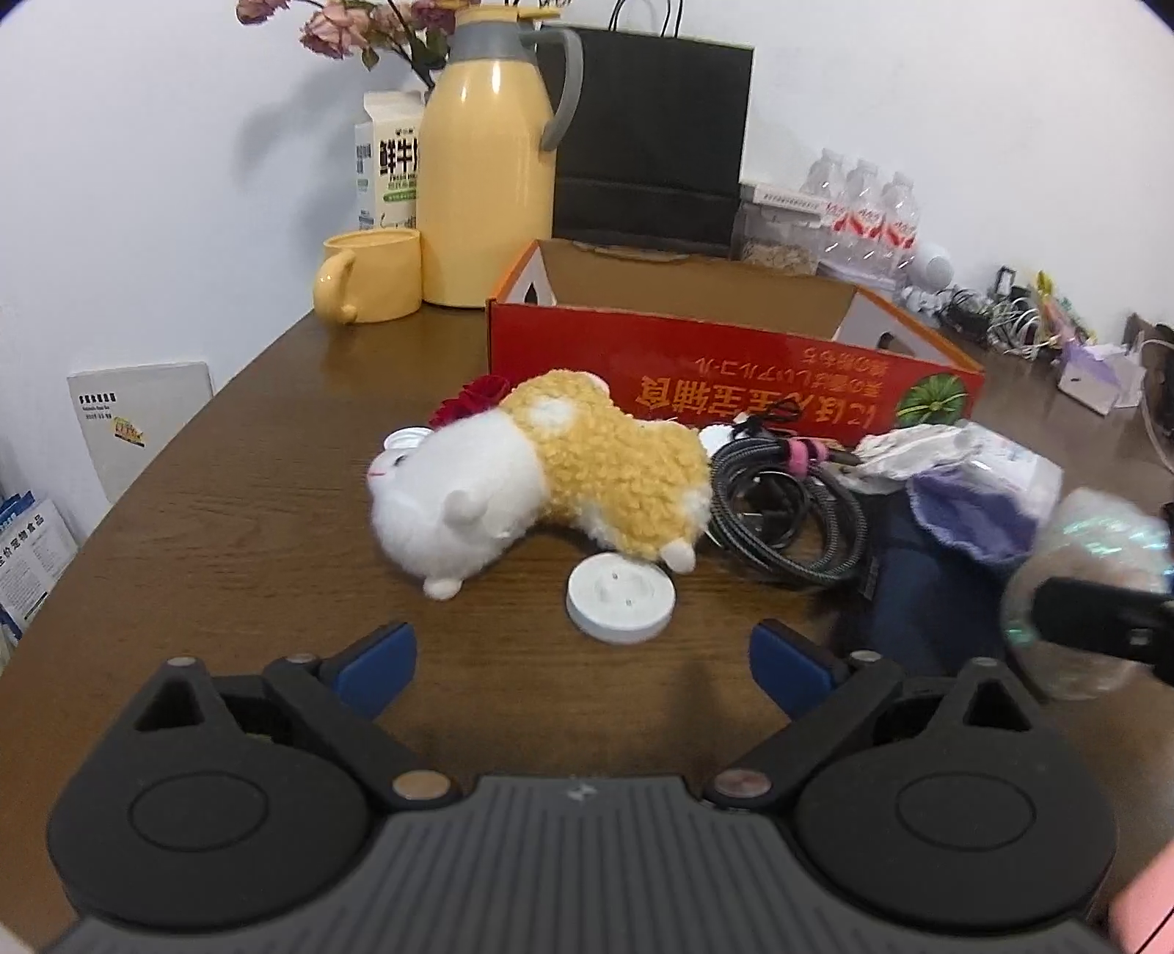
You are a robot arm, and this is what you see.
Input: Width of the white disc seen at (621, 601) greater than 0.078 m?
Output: no
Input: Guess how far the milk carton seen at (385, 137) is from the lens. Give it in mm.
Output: 468 mm
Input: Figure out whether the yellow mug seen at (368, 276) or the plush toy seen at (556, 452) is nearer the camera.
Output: the plush toy
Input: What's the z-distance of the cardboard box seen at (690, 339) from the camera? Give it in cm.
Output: 29.4 cm
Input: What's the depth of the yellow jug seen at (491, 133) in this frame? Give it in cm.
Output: 41.4 cm
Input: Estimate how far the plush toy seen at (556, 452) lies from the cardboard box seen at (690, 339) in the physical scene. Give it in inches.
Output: 5.0 in
